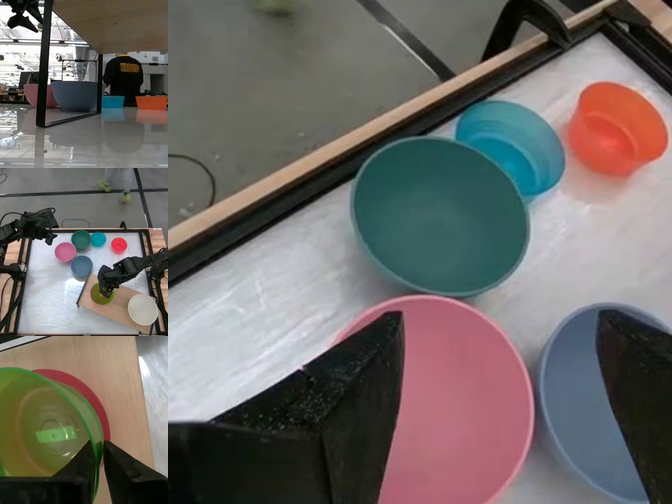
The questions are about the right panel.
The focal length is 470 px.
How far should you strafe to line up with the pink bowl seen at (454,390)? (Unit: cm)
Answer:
1.4 cm left
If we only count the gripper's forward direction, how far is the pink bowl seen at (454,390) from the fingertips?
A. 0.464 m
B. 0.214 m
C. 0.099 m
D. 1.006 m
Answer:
B.
